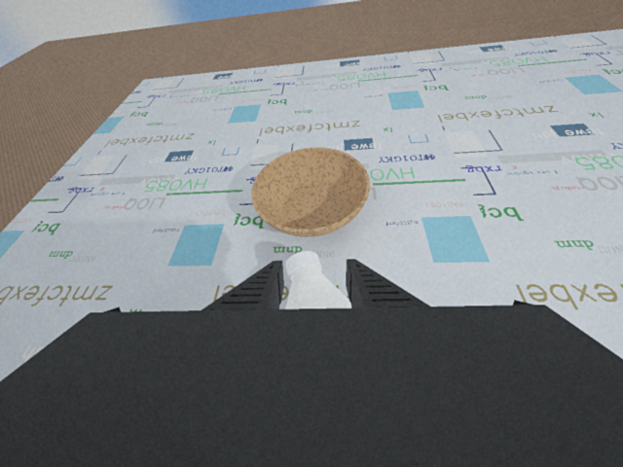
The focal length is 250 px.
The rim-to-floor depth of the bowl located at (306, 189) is 3.5 cm.
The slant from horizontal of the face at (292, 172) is 54°.
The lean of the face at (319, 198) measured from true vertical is 90°.
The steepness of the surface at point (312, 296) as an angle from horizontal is 25°.
